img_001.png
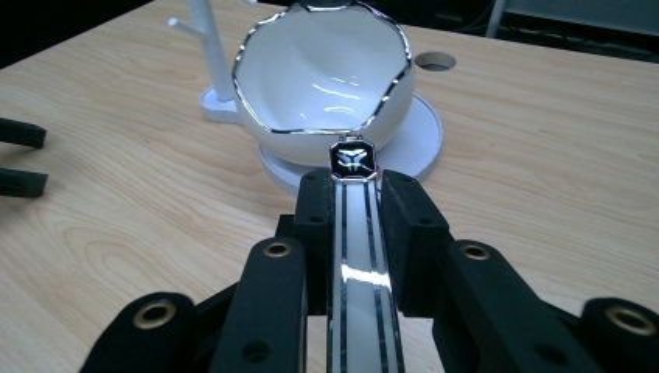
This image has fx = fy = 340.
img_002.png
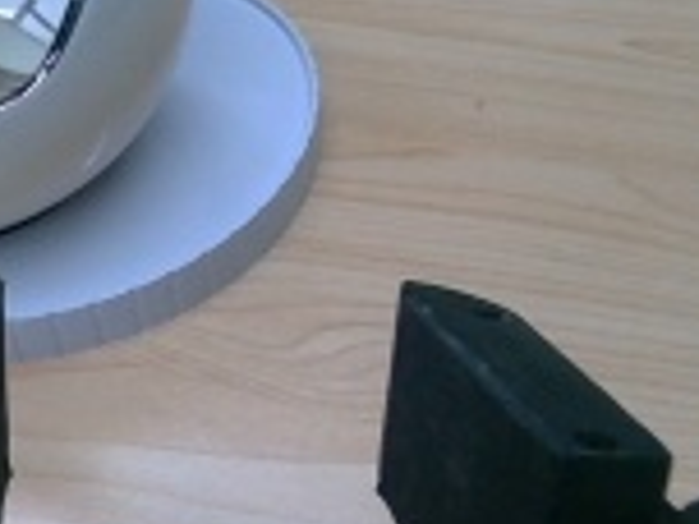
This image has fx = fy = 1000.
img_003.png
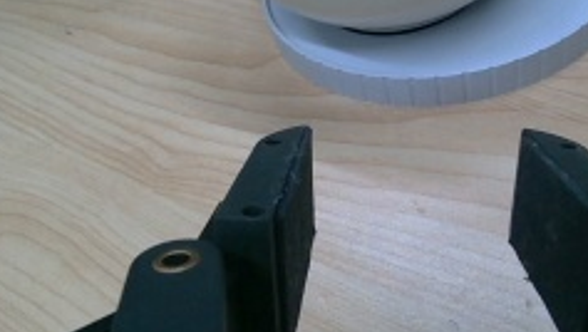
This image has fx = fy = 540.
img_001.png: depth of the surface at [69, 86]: 17.2 in.
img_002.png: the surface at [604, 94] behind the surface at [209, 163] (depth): 1.7 in.
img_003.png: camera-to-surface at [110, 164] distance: 9.4 in.
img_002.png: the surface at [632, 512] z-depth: 3.1 in.
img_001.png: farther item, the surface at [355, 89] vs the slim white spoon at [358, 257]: The surface at [355, 89].
